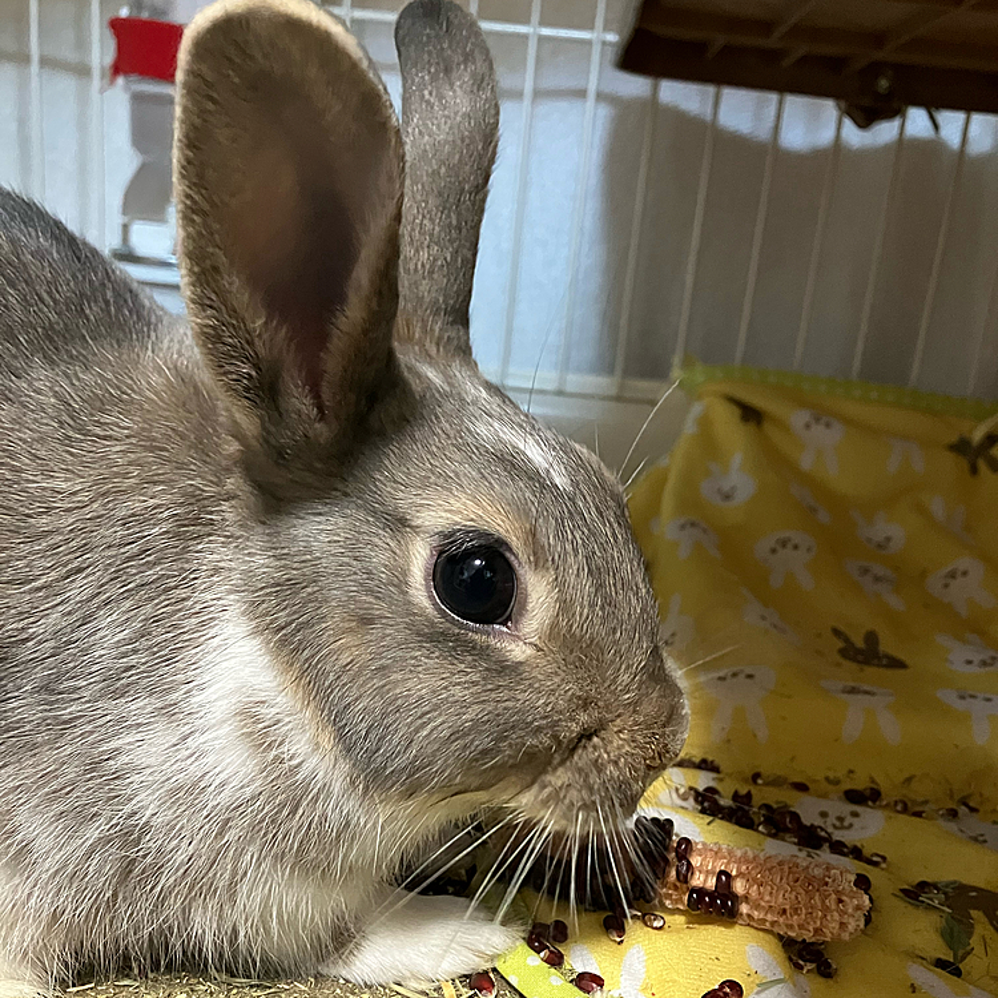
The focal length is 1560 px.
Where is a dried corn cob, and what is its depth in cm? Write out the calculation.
Pixel: (764, 889)
Endpoints: (668, 870), (868, 910)
Size in the image = sqrt((868 - 668)**2 + (910 - 870)**2) = 204 px
Actual size ~ 5.0 cm
Depth = focal length * actual size / size in the image = 1560 * 5.0 / 204 = 38.2 cm
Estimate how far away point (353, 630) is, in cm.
33.1
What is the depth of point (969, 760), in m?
0.45
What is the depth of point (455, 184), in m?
0.38
